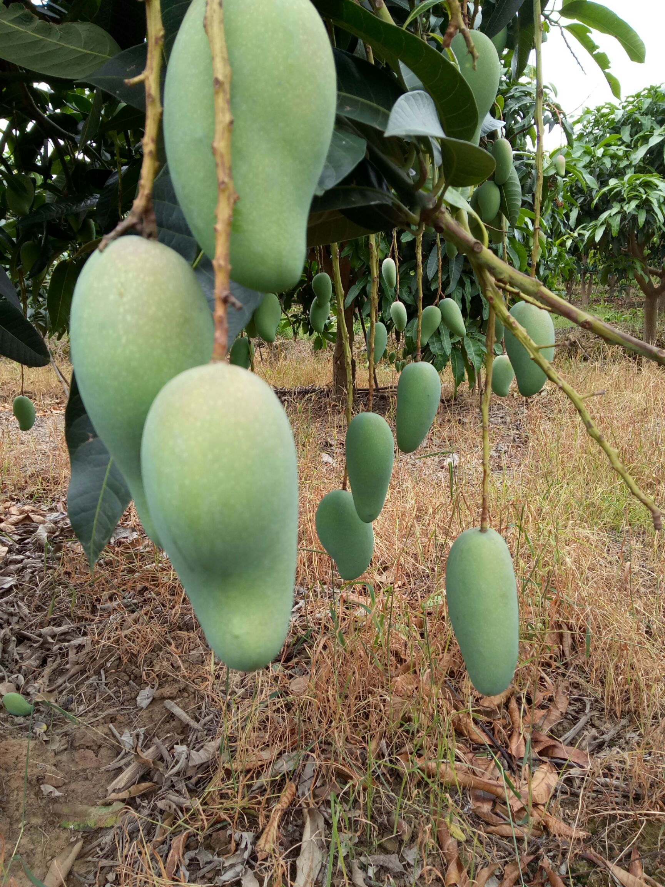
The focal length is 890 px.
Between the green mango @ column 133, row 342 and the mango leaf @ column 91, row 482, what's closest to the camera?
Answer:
green mango
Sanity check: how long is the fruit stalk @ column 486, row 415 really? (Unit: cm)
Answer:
16.3
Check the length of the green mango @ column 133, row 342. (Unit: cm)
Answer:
12.5
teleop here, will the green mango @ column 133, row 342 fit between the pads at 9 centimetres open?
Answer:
Yes
